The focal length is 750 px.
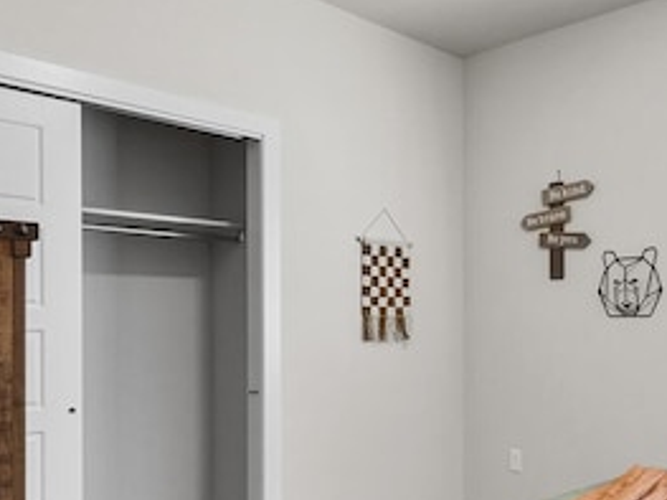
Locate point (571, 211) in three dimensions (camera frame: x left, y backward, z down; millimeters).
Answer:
(-1246, -3760, -203)

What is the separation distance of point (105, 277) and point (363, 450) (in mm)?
1524

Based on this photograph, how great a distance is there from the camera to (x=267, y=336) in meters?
3.56

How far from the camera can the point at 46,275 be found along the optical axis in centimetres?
305

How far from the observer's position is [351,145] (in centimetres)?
396

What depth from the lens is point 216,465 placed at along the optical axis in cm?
419

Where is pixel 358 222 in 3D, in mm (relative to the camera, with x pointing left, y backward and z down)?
(-156, -3951, -135)

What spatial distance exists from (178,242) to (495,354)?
181 centimetres

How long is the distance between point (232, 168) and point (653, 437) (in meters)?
2.62

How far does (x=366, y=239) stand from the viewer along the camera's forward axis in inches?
156

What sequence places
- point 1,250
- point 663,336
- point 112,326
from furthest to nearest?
point 112,326 → point 663,336 → point 1,250

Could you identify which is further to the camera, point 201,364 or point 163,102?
point 201,364

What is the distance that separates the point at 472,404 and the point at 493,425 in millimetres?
193

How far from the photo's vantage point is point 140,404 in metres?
4.03

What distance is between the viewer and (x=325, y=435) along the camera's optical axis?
3.73 m

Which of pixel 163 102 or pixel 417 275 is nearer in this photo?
pixel 163 102

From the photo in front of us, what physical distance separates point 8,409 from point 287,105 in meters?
2.76

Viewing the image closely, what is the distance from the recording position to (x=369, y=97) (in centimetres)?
406

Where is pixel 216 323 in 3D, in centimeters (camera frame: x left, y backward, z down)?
(59, -427, 41)

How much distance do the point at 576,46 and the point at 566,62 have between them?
0.09m

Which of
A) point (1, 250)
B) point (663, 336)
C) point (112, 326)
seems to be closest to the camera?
point (1, 250)

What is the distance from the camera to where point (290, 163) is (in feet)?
12.2

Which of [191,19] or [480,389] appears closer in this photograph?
[191,19]
